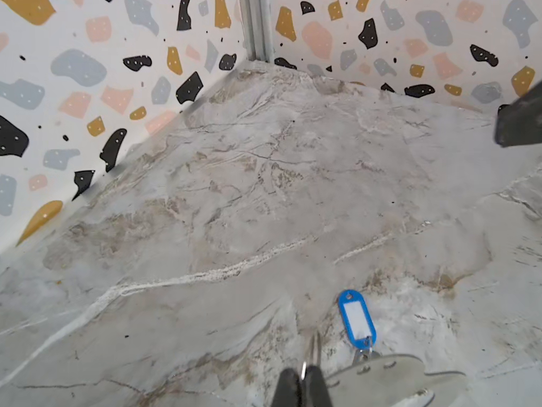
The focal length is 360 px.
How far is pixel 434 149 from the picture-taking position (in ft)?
1.389

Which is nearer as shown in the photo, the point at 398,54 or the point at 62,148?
the point at 62,148

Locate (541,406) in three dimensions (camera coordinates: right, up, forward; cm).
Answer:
(18.9, -13.1, 24.0)

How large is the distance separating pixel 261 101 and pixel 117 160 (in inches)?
8.36

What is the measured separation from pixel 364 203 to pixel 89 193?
336 mm

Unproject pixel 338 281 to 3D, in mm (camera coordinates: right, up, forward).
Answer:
(61, -65, 321)

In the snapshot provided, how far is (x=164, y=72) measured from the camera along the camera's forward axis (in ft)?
1.670

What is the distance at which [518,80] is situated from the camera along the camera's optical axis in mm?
474

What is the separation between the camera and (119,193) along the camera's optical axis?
0.423m

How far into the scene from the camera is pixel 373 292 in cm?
31.0

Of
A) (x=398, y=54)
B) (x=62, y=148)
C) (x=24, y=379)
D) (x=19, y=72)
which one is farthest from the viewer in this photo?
(x=398, y=54)

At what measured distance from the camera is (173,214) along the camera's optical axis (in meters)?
0.394

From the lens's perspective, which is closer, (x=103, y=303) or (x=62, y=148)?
(x=103, y=303)

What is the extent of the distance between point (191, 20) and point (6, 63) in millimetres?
250

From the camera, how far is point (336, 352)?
28.0 centimetres

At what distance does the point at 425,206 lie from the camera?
14.43 inches

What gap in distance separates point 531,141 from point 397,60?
46.8cm
